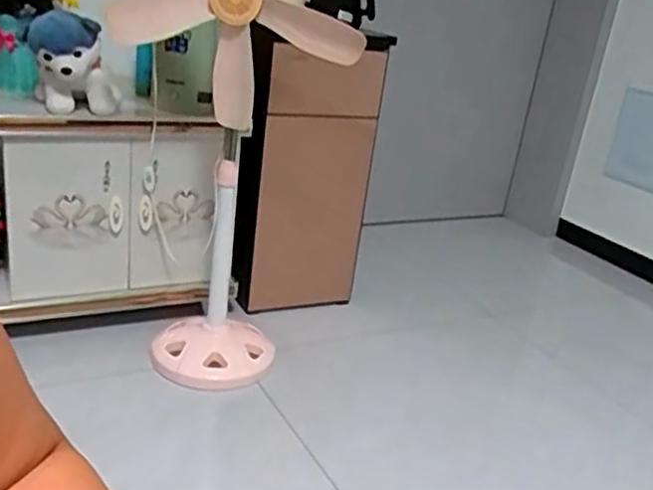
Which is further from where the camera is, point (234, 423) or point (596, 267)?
point (596, 267)

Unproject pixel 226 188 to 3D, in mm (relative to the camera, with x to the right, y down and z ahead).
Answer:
(-209, -117, 1427)

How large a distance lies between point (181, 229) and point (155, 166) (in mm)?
164

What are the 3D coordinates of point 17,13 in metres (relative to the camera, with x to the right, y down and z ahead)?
(-0.655, -0.490, 1.460)

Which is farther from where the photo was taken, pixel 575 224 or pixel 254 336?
pixel 575 224

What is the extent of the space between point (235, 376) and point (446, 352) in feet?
1.76

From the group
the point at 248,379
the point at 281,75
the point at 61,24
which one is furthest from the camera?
the point at 281,75

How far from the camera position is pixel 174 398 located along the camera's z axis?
1.55m

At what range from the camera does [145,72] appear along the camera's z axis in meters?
1.56

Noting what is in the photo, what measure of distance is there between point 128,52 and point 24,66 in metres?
0.23

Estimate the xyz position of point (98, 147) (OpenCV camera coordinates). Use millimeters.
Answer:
(-485, -206, 1457)

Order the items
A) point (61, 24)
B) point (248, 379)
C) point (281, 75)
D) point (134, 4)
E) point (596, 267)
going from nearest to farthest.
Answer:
point (61, 24)
point (248, 379)
point (134, 4)
point (281, 75)
point (596, 267)

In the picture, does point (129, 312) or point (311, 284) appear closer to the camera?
point (129, 312)

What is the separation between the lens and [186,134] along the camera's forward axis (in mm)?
1534

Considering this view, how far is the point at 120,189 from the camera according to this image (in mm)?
1474

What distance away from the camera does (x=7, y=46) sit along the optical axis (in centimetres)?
148.2

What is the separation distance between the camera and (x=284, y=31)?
47.72 inches

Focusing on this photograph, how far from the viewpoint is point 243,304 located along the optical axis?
175.2 cm

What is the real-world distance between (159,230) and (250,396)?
1.394ft

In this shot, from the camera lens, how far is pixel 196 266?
1600 mm

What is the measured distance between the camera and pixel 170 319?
159.1 cm

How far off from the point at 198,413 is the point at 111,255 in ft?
1.32

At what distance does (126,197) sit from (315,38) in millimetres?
562
